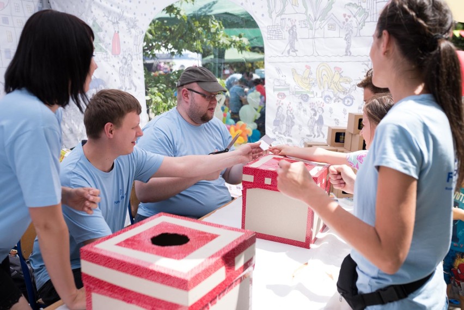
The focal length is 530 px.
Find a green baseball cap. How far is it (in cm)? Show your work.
Pixel: (200, 79)
Opposite edges: (182, 73), (226, 89)
Apparent size = √((226 − 182)² + (89 − 73)²) = 47 px
Physical size ≈ 26.1 cm
Depth = focal length × physical size / apparent size = 530 × 26.1 / 47 = 294.3 cm
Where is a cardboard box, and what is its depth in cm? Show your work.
Pixel: (278, 205)
Opposite edges: (250, 162), (309, 246)
Apparent size = √((309 − 250)² + (246 − 162)²) = 103 px
Physical size ≈ 41.4 cm
Depth = focal length × physical size / apparent size = 530 × 41.4 / 103 = 213.0 cm
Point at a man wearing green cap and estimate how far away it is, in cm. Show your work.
Pixel: (185, 141)
Opposite edges: (176, 213), (201, 67)
Apparent size = √((201 − 176)² + (213 − 67)²) = 148 px
Physical size ≈ 78.7 cm
Depth = focal length × physical size / apparent size = 530 × 78.7 / 148 = 281.8 cm
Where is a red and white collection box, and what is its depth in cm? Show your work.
Pixel: (170, 267)
Opposite edges: (82, 270), (254, 262)
Apparent size = √((254 − 82)² + (270 − 262)²) = 172 px
Physical size ≈ 48.7 cm
Depth = focal length × physical size / apparent size = 530 × 48.7 / 172 = 150.1 cm
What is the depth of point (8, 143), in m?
1.60
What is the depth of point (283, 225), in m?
2.14
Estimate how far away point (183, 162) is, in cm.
245.5
